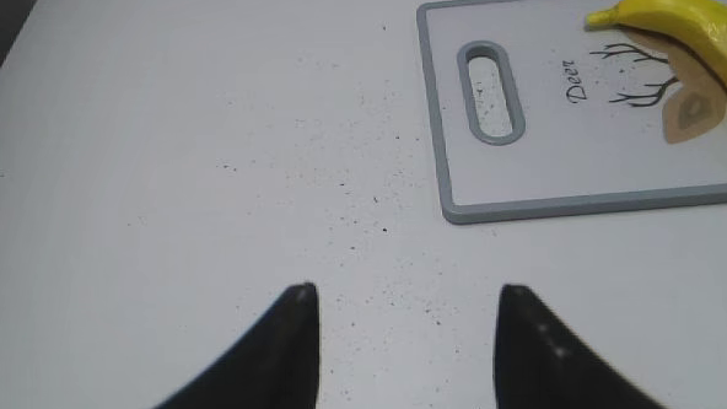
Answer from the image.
### If I crop the image to keep only what lies right of the gripper, will the banana at <678, 12> still be in the crop?
Yes

### If this photo were flipped vertically, would the banana at <678, 12> appear on the right or left side of the gripper?
Right

